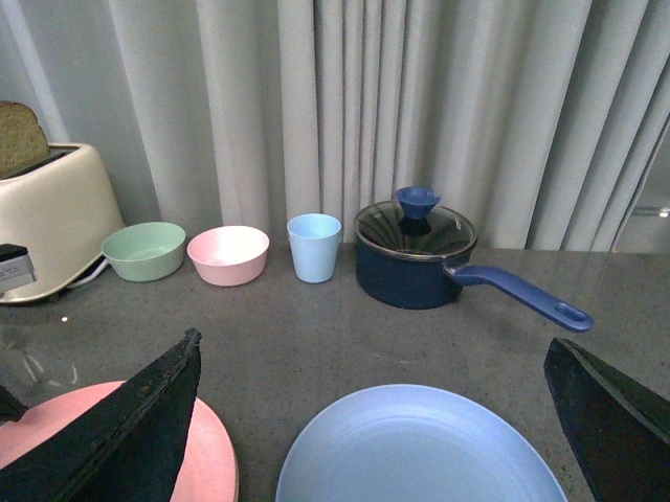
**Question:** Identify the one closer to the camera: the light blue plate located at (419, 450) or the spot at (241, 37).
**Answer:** The light blue plate located at (419, 450)

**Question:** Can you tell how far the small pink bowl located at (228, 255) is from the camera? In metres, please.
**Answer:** 0.650 metres

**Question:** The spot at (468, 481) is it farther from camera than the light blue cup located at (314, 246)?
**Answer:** No

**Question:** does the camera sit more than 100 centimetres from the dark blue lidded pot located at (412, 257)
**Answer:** No

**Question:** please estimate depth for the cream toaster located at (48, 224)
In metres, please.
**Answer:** 0.533 metres

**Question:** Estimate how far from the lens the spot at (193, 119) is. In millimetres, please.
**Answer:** 639 millimetres

